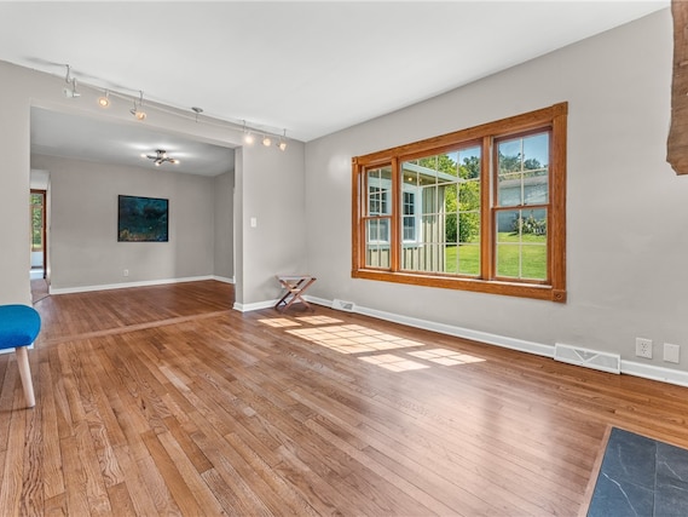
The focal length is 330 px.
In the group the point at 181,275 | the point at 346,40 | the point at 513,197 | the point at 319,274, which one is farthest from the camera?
the point at 181,275

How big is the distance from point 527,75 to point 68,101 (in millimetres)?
4453

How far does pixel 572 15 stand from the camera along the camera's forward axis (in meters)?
2.48

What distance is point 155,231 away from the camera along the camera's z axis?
7.27m

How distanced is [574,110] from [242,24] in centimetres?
279

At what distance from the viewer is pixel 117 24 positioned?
241cm

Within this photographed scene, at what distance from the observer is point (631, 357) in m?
2.62

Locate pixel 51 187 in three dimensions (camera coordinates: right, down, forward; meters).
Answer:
(-5.61, -1.36, 6.02)

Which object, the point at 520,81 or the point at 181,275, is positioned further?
the point at 181,275

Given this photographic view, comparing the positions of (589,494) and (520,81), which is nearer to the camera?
(589,494)

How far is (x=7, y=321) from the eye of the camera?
197cm

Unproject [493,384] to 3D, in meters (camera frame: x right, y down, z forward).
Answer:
(1.08, 0.91, 2.42)

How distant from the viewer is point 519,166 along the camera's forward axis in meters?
3.28

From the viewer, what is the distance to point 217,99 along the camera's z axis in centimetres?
374

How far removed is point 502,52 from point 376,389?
301cm

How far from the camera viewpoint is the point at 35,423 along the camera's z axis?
5.90 feet

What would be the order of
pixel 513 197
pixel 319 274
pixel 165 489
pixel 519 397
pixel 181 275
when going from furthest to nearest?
pixel 181 275, pixel 319 274, pixel 513 197, pixel 519 397, pixel 165 489

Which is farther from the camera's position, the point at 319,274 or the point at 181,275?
the point at 181,275

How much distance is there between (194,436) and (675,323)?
3.30 m

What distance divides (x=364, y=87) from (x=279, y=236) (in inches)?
100

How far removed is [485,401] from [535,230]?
181 centimetres

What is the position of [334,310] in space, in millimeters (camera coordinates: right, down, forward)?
(-157, 777, 4881)

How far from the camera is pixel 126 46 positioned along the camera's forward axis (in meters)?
2.67
